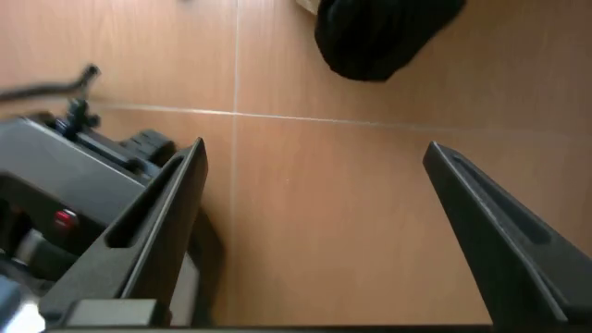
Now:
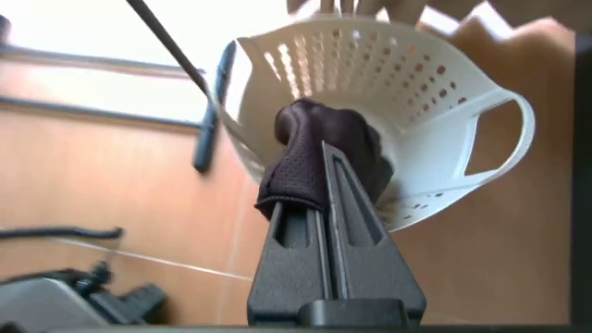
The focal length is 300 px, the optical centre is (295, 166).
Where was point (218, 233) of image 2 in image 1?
[216, 66]
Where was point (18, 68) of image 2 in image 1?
out of view
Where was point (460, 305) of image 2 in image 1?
[511, 119]
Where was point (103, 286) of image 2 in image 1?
[92, 129]
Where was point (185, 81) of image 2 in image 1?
out of view
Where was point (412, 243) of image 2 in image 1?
[458, 50]
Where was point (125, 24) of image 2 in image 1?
out of view
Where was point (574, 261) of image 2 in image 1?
out of view
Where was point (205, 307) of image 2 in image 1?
[217, 151]
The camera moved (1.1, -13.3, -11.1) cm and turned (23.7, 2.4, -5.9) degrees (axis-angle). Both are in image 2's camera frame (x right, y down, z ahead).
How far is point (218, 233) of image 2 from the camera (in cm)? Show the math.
Same point in image 1: (216, 66)
Lens distortion: small
Corrected for the turn = (216, 66) rotated by (-23.7, -2.4, 5.9) degrees = (211, 185)
Shift in y = 185 - 233 = -48 px
Pixels from centre = 185 - 166 = 19 px
Depth = (focal length · move down - pixels from centre · move ahead) / shift = (300 · (-13.3) - 19 · (-11.1)) / (-48) = (-3990 - (-210.9)) / (-48) = -3779.1 / (-48) = 78.7 cm
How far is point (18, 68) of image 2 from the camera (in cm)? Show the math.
Same point in image 1: out of view, so can't triangulate
Estimated depth ≈ 94.3 cm
